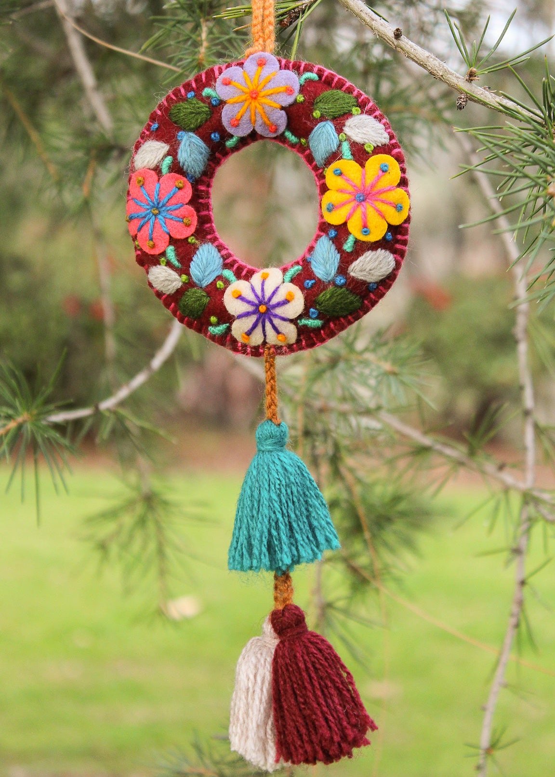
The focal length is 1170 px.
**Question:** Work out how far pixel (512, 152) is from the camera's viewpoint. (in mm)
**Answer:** Close to 449 mm.

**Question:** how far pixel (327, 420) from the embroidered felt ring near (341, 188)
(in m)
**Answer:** Straight line: 0.24 m.

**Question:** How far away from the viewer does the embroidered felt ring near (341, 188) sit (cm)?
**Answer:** Somewhere near 51 cm.

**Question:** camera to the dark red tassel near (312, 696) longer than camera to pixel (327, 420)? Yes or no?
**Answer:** No.

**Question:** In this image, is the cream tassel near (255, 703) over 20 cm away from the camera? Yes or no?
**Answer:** Yes.

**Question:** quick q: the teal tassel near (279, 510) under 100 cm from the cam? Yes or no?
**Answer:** Yes.

